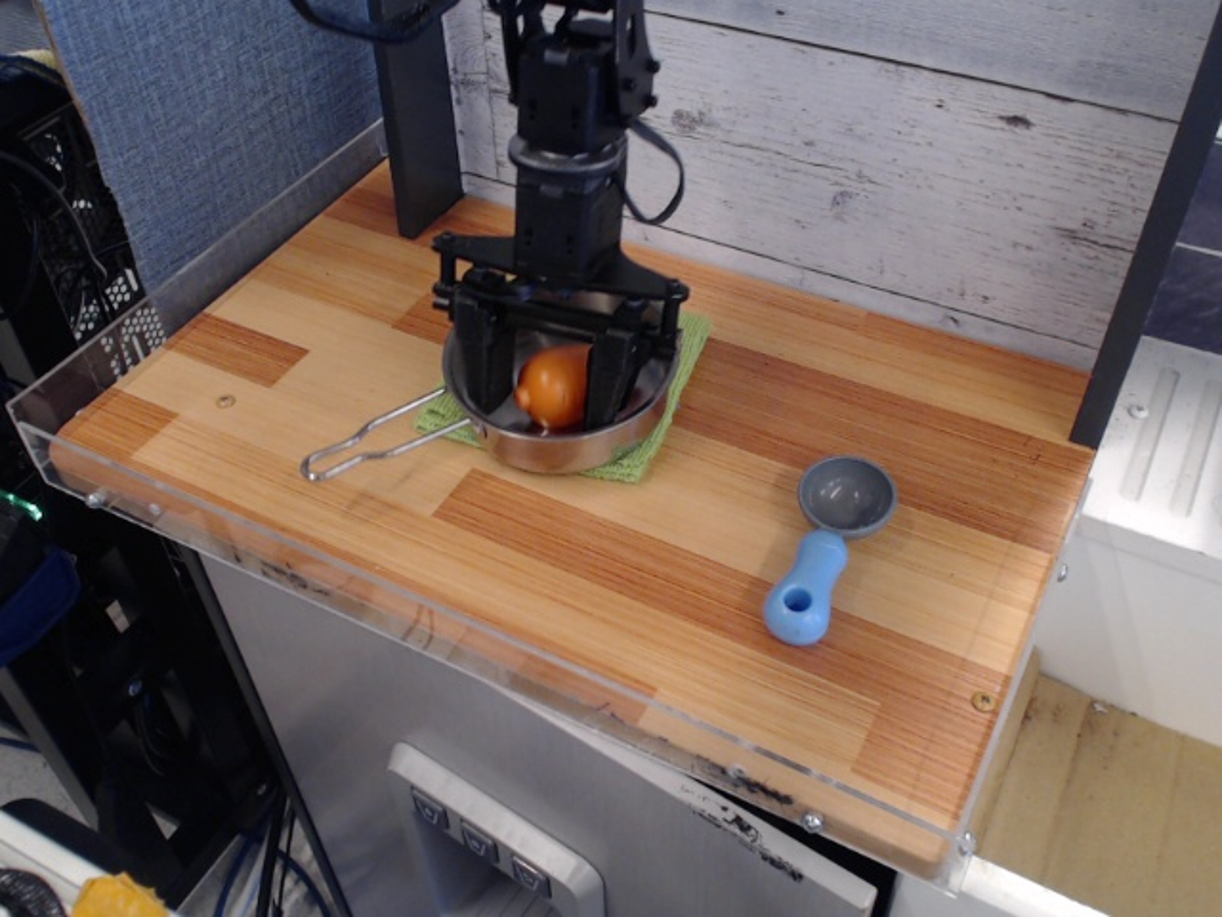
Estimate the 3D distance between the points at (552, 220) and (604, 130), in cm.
3.6
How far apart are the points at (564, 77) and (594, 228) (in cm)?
5.6
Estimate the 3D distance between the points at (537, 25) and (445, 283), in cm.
10.2
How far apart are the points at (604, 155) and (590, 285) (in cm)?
4.7
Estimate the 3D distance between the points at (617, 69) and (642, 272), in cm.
7.9
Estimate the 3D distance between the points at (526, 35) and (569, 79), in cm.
3.1
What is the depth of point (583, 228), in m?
0.412
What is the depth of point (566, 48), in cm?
39.0
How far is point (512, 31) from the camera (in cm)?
39.0
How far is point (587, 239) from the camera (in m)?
0.415
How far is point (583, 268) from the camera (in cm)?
42.1
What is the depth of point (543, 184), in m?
0.408
